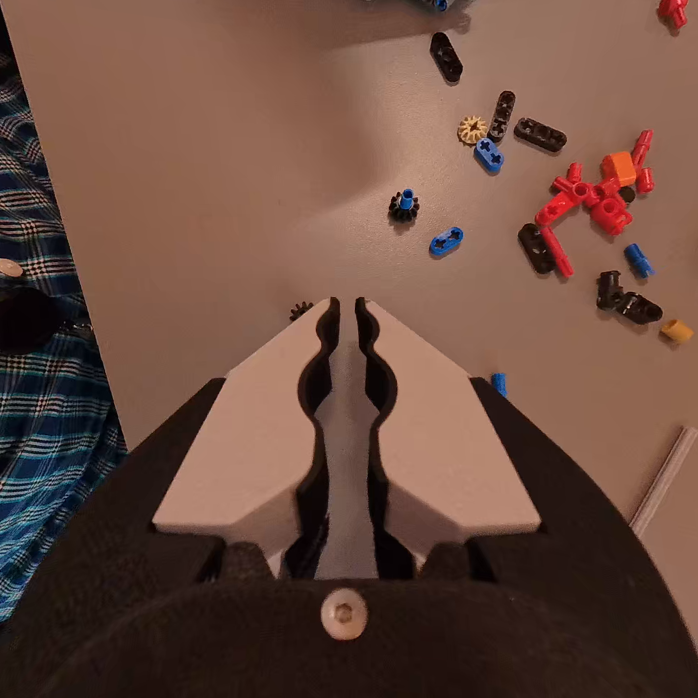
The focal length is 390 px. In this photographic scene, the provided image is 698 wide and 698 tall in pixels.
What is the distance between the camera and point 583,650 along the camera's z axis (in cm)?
4.7

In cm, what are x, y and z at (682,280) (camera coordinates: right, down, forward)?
(14.7, -3.0, 17.4)

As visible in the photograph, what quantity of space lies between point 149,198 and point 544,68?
0.194 metres

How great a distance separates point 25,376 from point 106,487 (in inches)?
6.72

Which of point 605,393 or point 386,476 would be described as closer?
point 386,476

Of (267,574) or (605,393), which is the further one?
(605,393)

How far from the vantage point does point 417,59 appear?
184mm

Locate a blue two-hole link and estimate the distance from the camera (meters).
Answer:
(445, 241), 0.172 meters

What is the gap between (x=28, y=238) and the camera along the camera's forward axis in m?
0.195

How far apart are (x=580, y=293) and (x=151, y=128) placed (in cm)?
21.0

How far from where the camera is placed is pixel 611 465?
0.167m

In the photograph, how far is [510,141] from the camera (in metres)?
0.180

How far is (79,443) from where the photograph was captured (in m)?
0.238

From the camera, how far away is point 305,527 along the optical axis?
0.074m

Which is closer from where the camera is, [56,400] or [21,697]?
[21,697]

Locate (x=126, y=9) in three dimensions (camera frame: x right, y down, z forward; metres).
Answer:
(-0.109, -0.166, 0.189)

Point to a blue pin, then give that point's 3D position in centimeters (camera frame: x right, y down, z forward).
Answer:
(403, 207), at (2.3, -6.1, 16.8)

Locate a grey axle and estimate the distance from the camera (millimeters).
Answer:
[663,482], 162 millimeters

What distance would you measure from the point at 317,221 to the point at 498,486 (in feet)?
0.466

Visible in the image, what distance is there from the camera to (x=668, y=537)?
0.537 feet

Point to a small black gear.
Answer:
[301,309]
